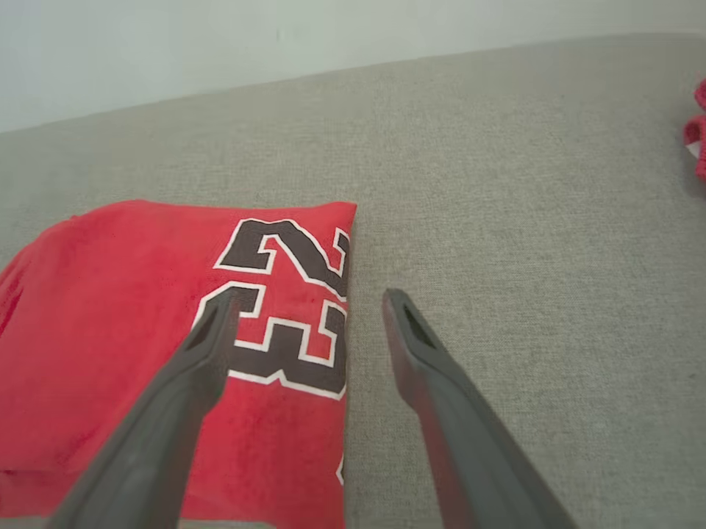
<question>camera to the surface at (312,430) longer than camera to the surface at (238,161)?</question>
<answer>No</answer>
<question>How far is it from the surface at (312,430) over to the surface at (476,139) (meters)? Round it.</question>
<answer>The direct distance between the surface at (312,430) and the surface at (476,139) works out to 0.23 m.</answer>
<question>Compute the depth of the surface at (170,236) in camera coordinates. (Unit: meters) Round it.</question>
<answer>The range from the camera to the surface at (170,236) is 0.19 m.</answer>
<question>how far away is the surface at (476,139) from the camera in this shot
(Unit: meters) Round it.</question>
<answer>The surface at (476,139) is at a depth of 0.28 m.</answer>
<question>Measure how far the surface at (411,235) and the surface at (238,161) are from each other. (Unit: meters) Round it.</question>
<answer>The estimated distance from the surface at (238,161) to the surface at (411,235) is 0.16 m.</answer>
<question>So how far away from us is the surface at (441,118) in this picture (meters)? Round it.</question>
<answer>Along the camera's viewing axis, the surface at (441,118) is 0.30 m out.</answer>
